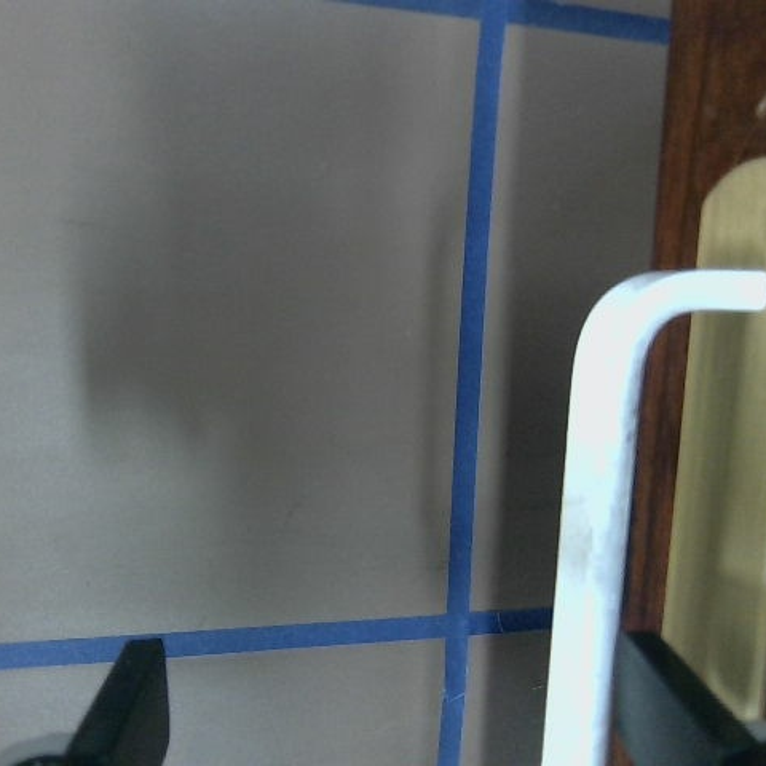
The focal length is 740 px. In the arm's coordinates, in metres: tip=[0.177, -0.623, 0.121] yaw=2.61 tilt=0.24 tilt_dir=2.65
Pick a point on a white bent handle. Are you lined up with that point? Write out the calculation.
White bent handle: at (627, 318)
Where the gripper would land: (286, 505)
Offset right in the picture ≈ 0.040 m
Offset up in the picture ≈ 0.071 m
Picture right, in the arm's axes = (cos(yaw), sin(yaw)) = (cos(2.61), sin(2.61)) = (-0.862, 0.507)
Picture up, in the arm's axes = (-sin(yaw), cos(yaw)) = (-0.507, -0.862)
Move = offset right · picture right + offset up · picture up = 0.040 · (-0.862, 0.507) + 0.071 · (-0.507, -0.862) = (-0.070, -0.041) m
Target = tip + move = (0.177, -0.623) + (-0.070, -0.041) = (0.107, -0.664) m
Distance to move = √((-0.070)² + (-0.041)²) = 0.081 m
Lined up (within 0.02 m)? 0.081 ≥ 0.02, so no
